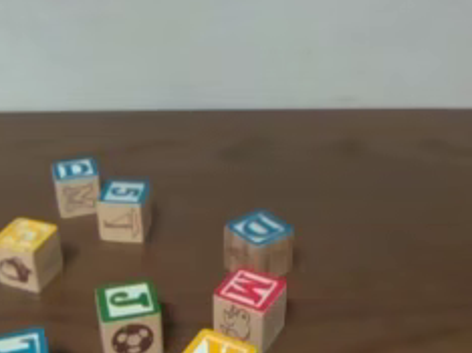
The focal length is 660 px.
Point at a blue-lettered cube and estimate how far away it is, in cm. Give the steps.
Position in the image: (259, 234)
Opposite edges: (224, 243), (293, 243)
Size in the image = 293 - 224 = 69 px
True size ≈ 4.0 cm
Distance from the camera = focal length · true size / size in the image = 660 · 4.0 / 69 = 38.3 cm
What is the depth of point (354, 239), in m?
0.431
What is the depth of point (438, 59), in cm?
59.3
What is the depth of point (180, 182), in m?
0.504
